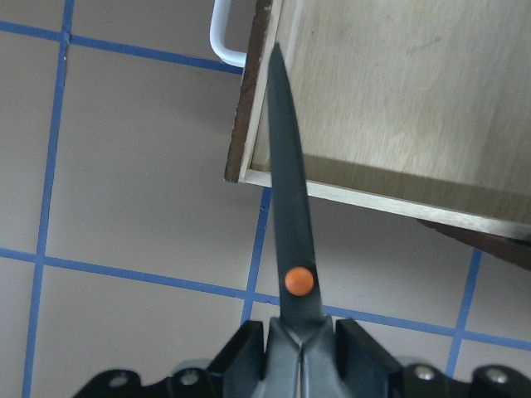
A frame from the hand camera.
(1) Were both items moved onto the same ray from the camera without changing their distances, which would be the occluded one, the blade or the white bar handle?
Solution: The white bar handle.
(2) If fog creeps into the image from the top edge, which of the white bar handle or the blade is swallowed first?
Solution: The white bar handle.
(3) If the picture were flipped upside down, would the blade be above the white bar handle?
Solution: Yes.
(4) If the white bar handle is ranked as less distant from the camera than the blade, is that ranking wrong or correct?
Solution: Wrong.
